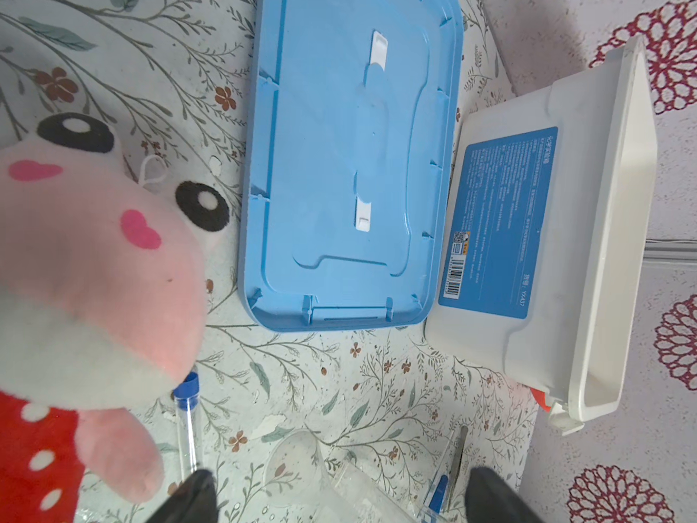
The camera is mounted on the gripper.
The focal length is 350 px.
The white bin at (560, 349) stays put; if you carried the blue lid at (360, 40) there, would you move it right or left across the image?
right
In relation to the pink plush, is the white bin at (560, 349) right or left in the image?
right
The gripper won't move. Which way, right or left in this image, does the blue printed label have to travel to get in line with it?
left
